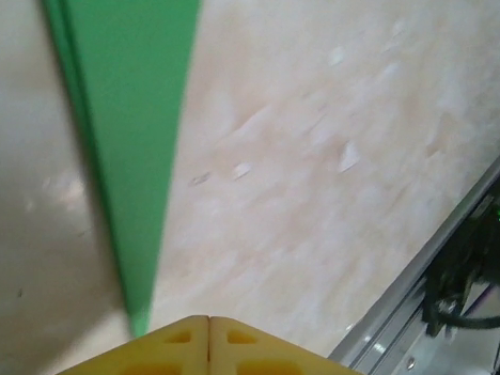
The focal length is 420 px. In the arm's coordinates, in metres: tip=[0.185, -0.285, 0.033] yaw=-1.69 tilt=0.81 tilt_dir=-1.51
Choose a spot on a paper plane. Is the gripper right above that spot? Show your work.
Paper plane: pixel (133, 86)
Spot straight below the gripper: (149, 300)
Gap right in the picture ≈ -0.002 m
Gap up in the picture ≈ 0.054 m
Picture right, in the arm's axes = (cos(yaw), sin(yaw)) = (cos(-1.69), sin(-1.69)) = (-0.119, -0.993)
Picture up, in the arm's axes = (-sin(yaw), cos(yaw)) = (0.993, -0.119)
Move = gap right * picture right + gap up * picture up = -0.002 * (-0.119, -0.993) + 0.054 * (0.993, -0.119) = (0.054, -0.004) m
Target = tip + move = (0.185, -0.285) + (0.054, -0.004) = (0.239, -0.289) m
Length of the move = sqrt(0.054^2 + (-0.004)^2) = 0.054 m
Lined up (within 0.02 m)? 0.054 >= 0.02, so no
